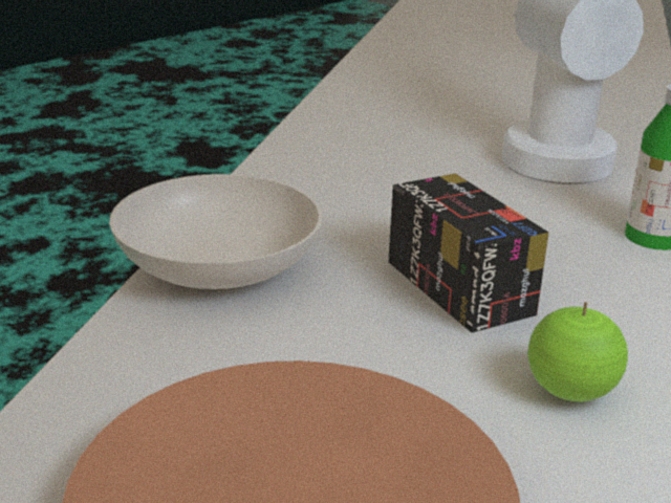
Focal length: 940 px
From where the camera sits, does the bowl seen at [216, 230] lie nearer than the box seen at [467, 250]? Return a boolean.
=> False
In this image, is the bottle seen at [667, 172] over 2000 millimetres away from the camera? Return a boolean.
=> False
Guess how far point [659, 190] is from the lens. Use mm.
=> ~872 millimetres
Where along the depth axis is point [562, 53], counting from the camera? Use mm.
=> ~965 millimetres
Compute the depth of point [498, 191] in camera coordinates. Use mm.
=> ~1013 millimetres
